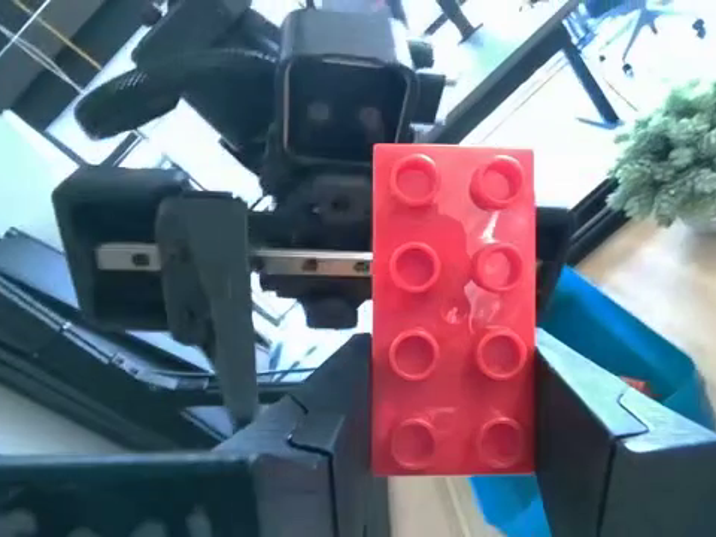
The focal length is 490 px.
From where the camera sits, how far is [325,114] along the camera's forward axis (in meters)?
0.171

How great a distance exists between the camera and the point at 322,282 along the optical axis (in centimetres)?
20.3

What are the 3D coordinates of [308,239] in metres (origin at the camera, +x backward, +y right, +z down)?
(-0.186, -0.018, -0.011)

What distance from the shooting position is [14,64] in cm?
299.3

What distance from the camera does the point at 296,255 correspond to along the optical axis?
18.7 cm

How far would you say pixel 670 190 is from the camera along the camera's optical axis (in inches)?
15.69

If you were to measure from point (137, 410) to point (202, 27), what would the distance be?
48.7 centimetres

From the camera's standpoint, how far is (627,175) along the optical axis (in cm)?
42.4

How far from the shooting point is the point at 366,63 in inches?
6.40

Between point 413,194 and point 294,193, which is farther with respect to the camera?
point 294,193

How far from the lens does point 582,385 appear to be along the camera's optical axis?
7.4 centimetres

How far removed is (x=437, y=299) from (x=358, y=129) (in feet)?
0.328

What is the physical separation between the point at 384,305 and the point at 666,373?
1.256ft

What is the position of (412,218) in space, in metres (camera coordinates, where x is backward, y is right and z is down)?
(-0.095, 0.011, -0.010)

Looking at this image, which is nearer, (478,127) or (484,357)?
(484,357)

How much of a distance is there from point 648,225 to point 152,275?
0.529m

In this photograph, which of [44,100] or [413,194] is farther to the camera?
[44,100]

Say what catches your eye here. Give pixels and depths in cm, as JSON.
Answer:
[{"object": "red block", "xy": [455, 299], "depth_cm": 9.3}]
